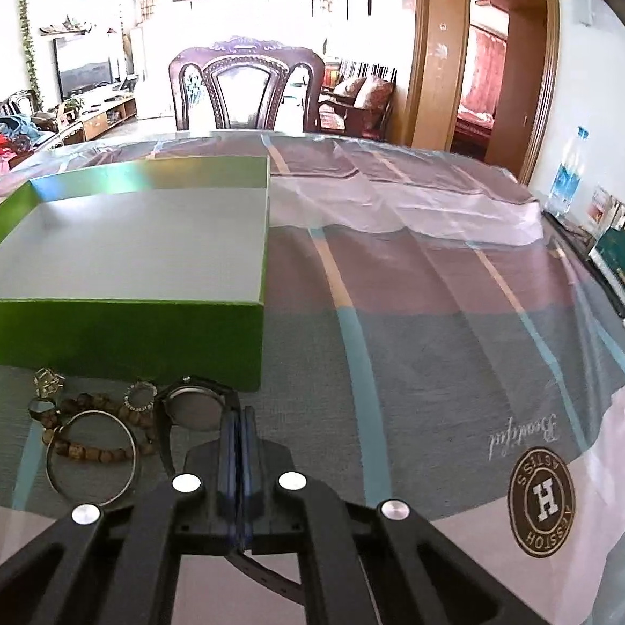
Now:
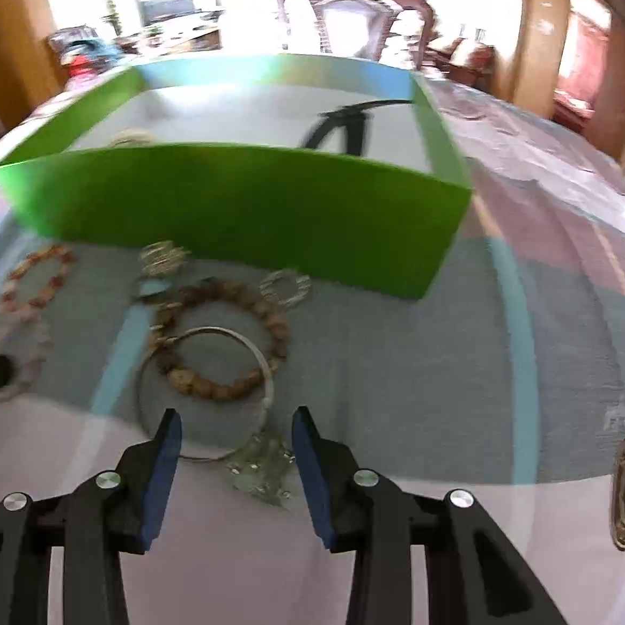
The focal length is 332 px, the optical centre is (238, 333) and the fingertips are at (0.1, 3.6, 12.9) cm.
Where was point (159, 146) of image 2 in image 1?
[30, 298]
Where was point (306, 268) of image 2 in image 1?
[160, 375]
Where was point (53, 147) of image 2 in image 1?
out of view
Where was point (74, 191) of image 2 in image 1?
out of view
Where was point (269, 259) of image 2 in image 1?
[132, 371]
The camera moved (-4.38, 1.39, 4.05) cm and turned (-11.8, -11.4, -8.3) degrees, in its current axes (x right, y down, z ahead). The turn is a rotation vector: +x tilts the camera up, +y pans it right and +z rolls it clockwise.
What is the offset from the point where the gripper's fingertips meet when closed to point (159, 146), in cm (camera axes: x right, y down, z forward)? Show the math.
In image 1: (30, 298)
Lens distortion: too large to triangulate
Estimated depth ≈ 12.1 cm
Right of the camera ≈ -3.3 cm
Down from the camera ≈ -7.9 cm
From the fingertips = (right, down, depth) − fingertips = (-3.3, -7.9, 12.1) − (0.1, 3.6, 12.9) = (-3.4, -11.5, -0.8) cm
Would closing now pinch that exact spot? no
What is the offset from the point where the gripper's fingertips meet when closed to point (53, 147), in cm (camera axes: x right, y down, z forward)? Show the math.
In image 1: out of view, so can't triangulate
Estimated depth ≈ 20.4 cm
Right of the camera ≈ -14.8 cm
Down from the camera ≈ -15.0 cm
From the fingertips = (right, down, depth) − fingertips = (-14.8, -15.0, 20.4) − (0.1, 3.6, 12.9) = (-14.9, -18.6, 7.5) cm
Would closing now pinch that exact spot? no
